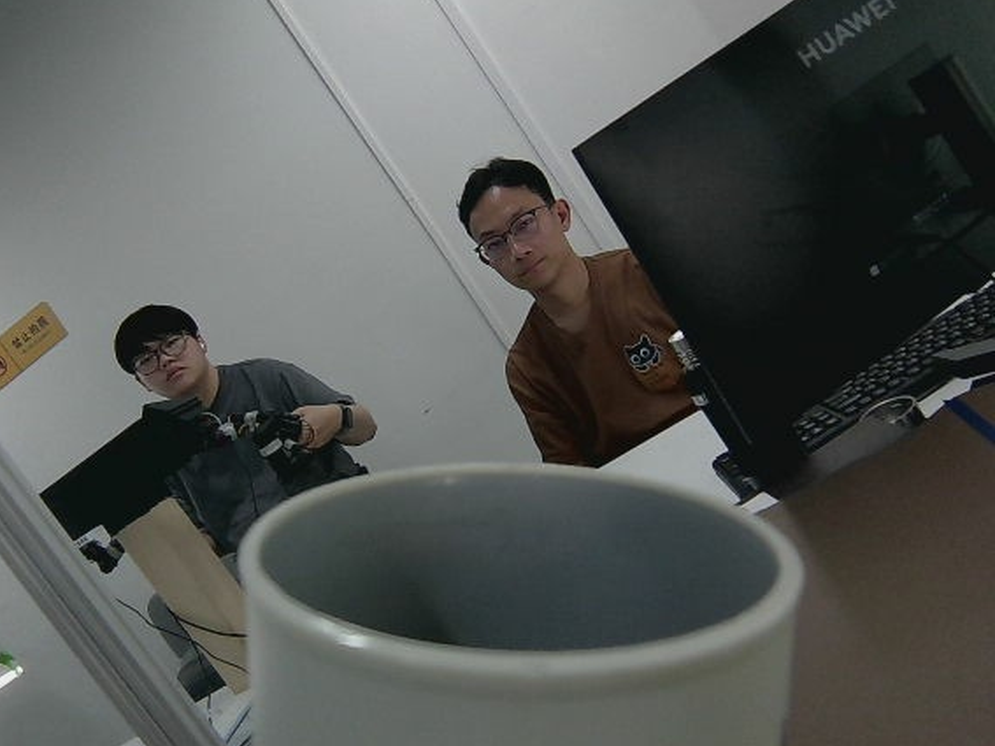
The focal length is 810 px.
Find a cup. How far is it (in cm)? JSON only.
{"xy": [481, 634], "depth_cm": 16.0}
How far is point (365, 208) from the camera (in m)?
2.646
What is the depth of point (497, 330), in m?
2.654
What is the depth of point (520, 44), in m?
2.460
